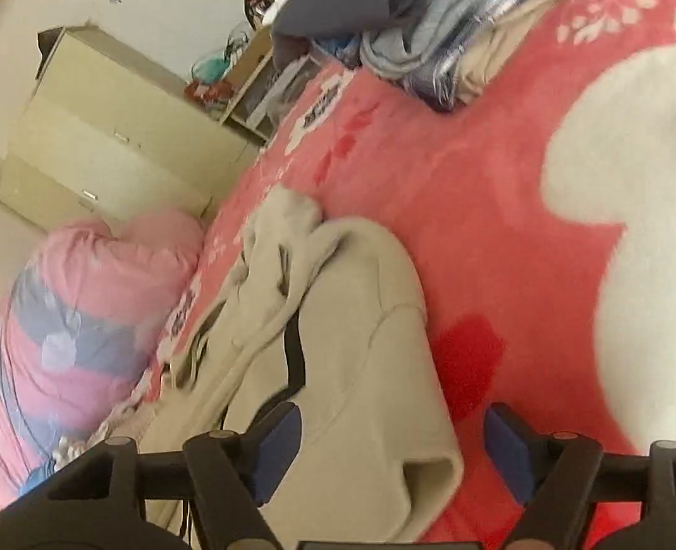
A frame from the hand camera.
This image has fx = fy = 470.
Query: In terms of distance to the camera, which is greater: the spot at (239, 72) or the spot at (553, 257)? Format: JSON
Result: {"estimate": "spot at (239, 72)"}
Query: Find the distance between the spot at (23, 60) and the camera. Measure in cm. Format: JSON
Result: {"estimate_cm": 221.8}
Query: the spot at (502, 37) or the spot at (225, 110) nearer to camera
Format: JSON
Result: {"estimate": "spot at (502, 37)"}
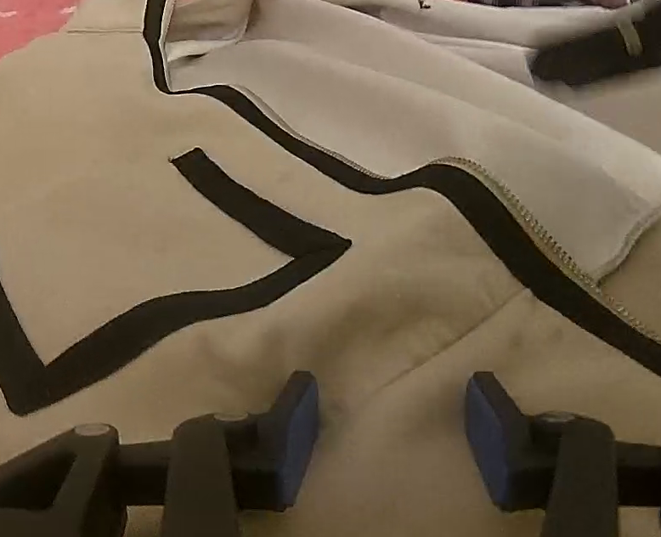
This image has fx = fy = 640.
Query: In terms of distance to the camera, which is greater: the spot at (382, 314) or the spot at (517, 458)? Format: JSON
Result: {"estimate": "spot at (382, 314)"}
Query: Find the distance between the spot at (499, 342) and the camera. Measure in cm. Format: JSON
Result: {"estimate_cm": 15.8}
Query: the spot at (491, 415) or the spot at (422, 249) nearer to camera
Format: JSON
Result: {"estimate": "spot at (491, 415)"}
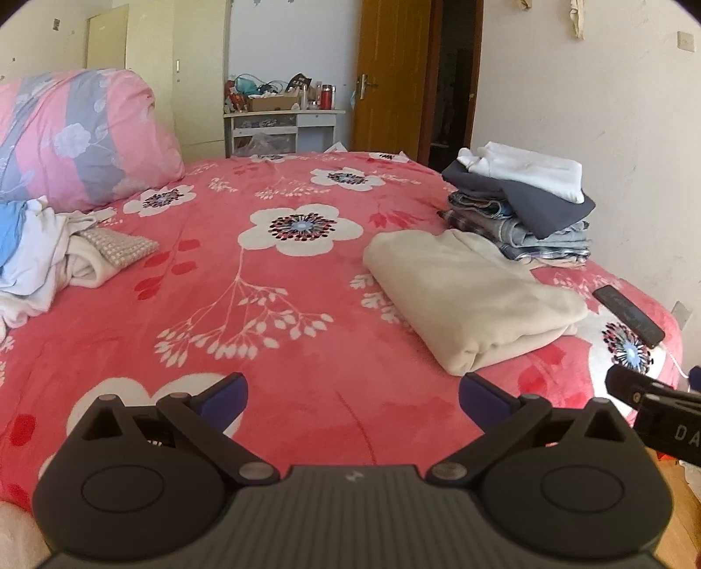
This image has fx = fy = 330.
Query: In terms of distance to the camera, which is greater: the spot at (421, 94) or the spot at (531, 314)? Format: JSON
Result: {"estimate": "spot at (421, 94)"}
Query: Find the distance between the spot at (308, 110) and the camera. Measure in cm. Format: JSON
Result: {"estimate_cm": 196.3}
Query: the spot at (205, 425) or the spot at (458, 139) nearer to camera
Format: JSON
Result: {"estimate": "spot at (205, 425)"}
